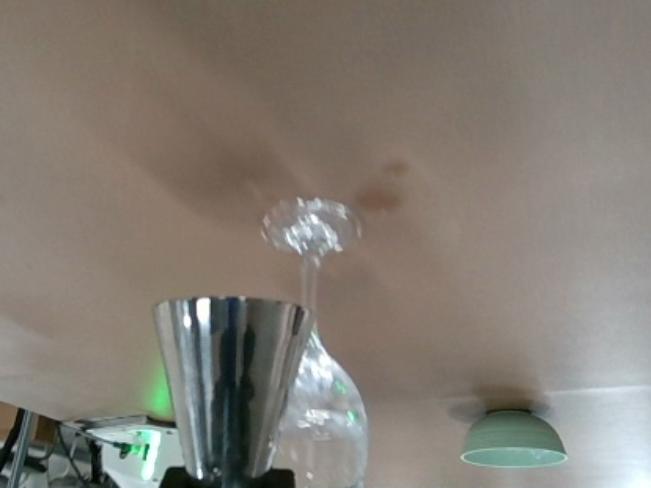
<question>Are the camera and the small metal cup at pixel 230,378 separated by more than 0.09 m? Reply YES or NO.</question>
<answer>YES.</answer>
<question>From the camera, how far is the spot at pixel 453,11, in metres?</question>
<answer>0.277 m.</answer>
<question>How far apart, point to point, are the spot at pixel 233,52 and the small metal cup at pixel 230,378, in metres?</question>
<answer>0.200 m.</answer>
